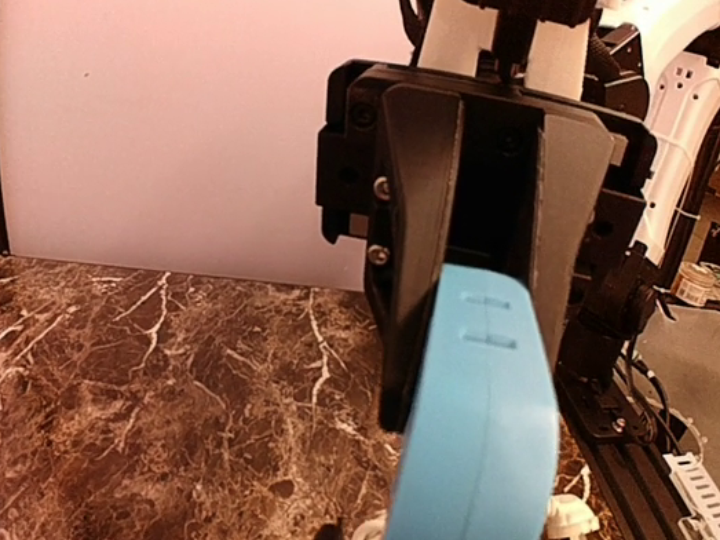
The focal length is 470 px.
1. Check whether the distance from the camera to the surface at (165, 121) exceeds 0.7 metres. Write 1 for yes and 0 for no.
0
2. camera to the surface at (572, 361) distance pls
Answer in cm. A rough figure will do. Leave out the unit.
42
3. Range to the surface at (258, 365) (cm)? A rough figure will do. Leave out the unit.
40
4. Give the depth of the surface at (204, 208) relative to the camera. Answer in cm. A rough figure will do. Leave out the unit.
58
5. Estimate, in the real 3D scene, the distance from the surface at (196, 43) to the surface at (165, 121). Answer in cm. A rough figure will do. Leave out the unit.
10
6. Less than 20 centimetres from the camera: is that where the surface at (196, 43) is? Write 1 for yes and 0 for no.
0
